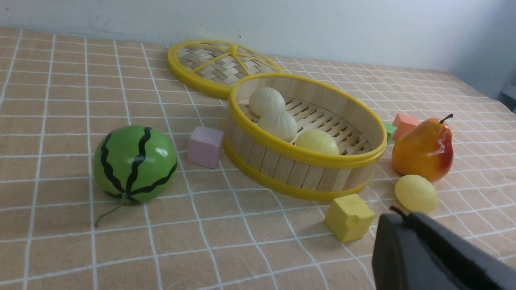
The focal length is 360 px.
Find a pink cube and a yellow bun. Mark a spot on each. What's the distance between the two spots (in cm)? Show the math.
Pink cube: at (204, 142), depth: about 42.1 cm
Yellow bun: at (414, 189), depth: about 45.4 cm
Gap across the image: about 26.2 cm
Depth gap = 45.4 - 42.1 = 3.3 cm
Straight-line distance = sqrt(gap across the image^2 + depth gap^2) = sqrt(26.2^2 + 3.3^2) = 26.4 cm
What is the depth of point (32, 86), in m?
0.49
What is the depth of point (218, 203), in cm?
39.4
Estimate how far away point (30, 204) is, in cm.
33.2
